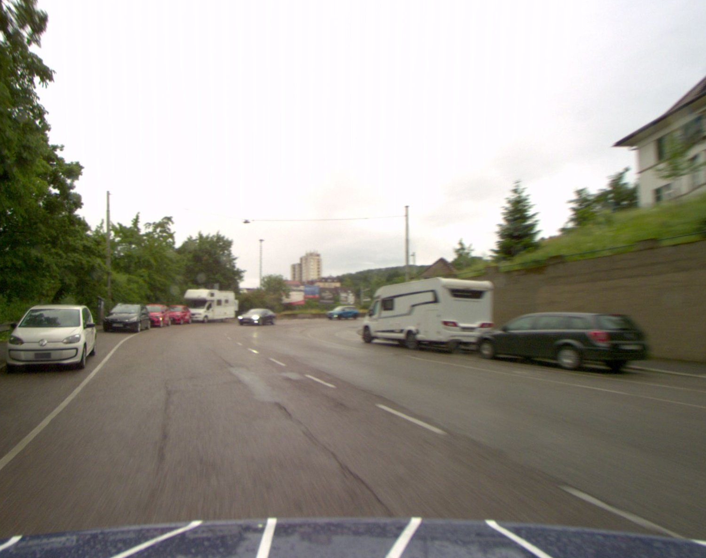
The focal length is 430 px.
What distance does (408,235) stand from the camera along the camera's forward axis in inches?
1550

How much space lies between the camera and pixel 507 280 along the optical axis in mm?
20204

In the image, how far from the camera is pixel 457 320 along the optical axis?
15.9 metres

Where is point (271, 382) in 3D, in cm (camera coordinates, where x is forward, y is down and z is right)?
(863, 216, -177)

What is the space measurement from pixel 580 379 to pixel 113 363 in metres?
11.5

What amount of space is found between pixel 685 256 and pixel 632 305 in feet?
6.31

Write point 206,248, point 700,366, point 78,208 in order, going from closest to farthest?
point 700,366 < point 78,208 < point 206,248

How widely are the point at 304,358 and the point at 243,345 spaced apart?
16.3ft

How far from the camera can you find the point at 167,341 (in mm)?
16846

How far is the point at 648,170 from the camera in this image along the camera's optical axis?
3210 cm

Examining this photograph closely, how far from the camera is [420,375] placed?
10410mm

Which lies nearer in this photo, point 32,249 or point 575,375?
point 575,375

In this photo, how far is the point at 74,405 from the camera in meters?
6.24

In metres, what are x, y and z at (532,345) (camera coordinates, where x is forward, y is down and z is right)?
(12.73, 1.86, 4.72)

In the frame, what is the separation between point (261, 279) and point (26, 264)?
48980mm

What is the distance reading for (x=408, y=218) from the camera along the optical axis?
3958 cm

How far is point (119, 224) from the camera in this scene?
111ft

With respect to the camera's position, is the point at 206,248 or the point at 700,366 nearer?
the point at 700,366

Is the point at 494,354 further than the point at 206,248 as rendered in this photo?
No

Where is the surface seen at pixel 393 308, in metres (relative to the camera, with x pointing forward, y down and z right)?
(18.89, 1.31, 1.50)

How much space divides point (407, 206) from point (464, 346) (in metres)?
25.3

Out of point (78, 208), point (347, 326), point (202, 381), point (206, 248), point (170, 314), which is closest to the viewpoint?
point (202, 381)

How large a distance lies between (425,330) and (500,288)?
18.2ft
